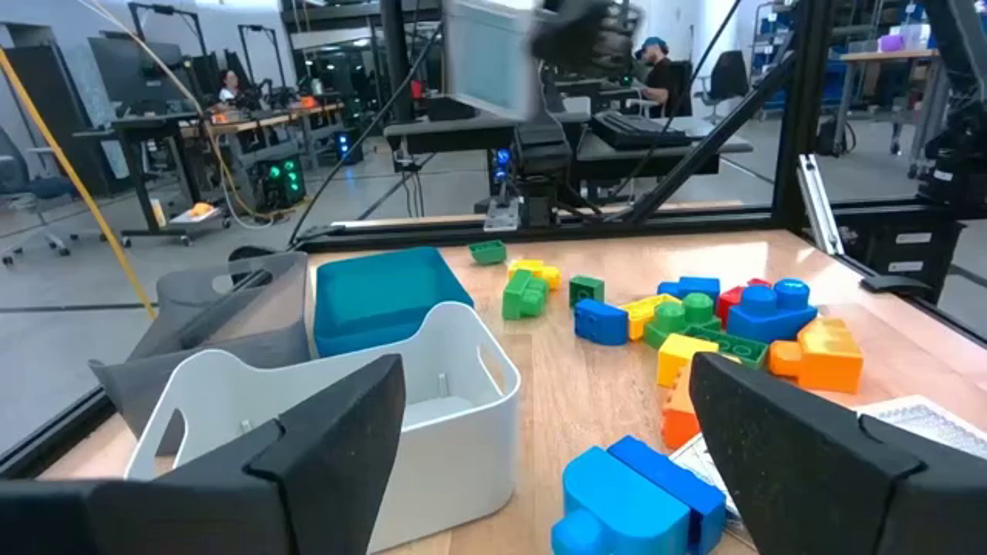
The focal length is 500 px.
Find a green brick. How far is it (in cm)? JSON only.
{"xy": [748, 349], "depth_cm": 38.9}
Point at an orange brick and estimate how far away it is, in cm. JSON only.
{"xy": [821, 359], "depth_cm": 36.5}
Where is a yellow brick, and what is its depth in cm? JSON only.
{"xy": [676, 352], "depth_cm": 38.1}
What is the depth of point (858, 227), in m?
0.74
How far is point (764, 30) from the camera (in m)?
3.40
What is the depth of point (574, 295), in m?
0.53
